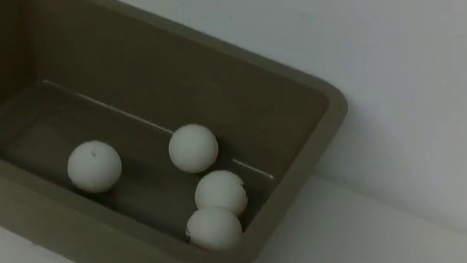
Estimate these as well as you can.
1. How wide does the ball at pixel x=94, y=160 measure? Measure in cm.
Approx. 4.0cm
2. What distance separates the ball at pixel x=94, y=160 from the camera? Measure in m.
Approx. 0.511m
